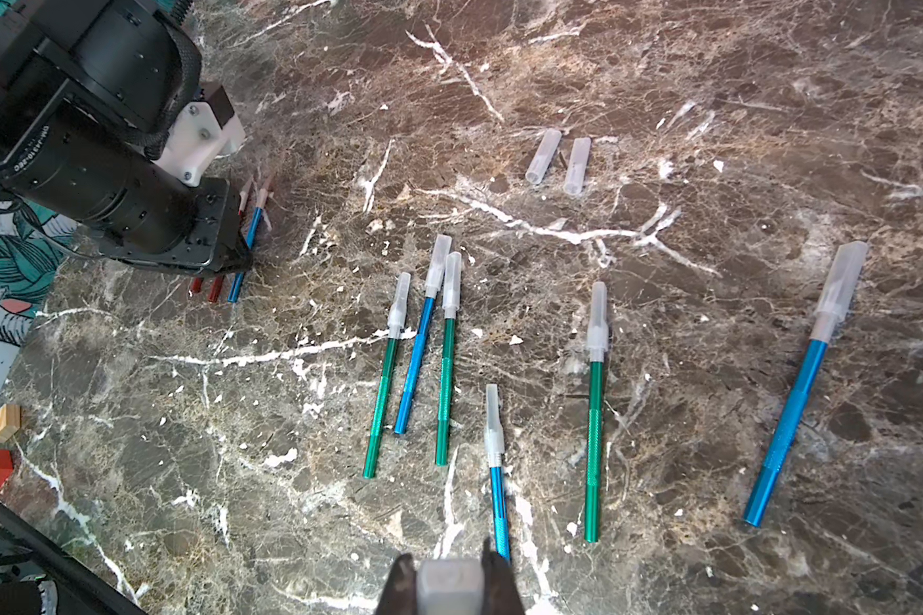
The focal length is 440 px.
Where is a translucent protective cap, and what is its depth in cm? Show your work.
Location: (599, 328)
Opposite edges: (597, 282), (597, 361)
Size in the image = 361 - 282 = 79 px
Actual size: about 4.7 cm
Distance from the camera = focal length * actual size / size in the image = 440 * 4.7 / 79 = 26.2 cm
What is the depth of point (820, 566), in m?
0.205
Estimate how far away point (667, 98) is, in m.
0.309
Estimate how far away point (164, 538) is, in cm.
37.0
